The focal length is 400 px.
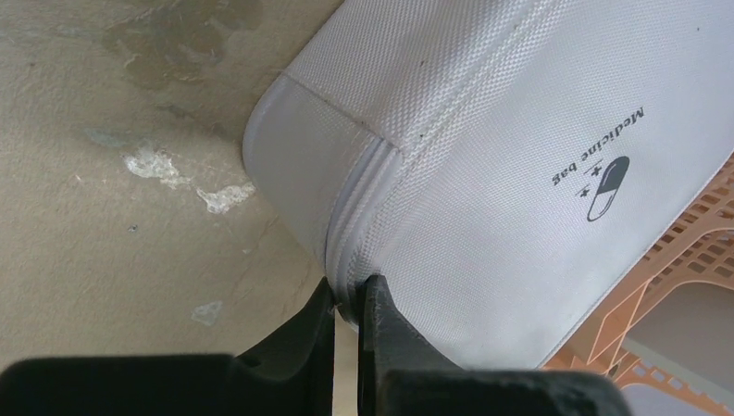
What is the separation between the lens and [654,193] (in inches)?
8.40

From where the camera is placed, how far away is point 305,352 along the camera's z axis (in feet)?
0.258

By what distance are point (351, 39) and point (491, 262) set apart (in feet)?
0.342

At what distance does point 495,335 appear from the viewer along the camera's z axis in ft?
0.652

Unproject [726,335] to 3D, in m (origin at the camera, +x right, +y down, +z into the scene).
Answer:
(0.364, 0.130, 0.386)

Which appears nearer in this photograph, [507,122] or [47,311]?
[507,122]

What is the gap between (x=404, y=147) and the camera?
0.109 meters

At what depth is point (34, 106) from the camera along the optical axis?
0.137 meters

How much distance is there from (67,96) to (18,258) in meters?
0.068

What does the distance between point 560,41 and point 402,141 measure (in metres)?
0.061

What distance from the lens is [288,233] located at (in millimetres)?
220

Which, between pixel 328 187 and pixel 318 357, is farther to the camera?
pixel 328 187

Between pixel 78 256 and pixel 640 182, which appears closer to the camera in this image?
pixel 78 256

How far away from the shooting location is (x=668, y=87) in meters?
0.170

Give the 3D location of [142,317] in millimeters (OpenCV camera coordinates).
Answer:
(-111, 54, 197)

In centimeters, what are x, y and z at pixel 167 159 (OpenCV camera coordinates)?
(-8.3, -2.0, 16.8)

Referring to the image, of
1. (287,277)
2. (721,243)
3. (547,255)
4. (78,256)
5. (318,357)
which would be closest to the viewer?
(318,357)

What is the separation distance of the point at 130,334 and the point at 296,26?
0.549ft

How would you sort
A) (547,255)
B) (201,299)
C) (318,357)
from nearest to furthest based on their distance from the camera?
(318,357) < (547,255) < (201,299)

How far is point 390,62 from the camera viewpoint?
0.121 metres

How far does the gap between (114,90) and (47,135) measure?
2.7 cm

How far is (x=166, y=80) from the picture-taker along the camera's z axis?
0.154m

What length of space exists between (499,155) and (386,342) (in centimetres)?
8.1
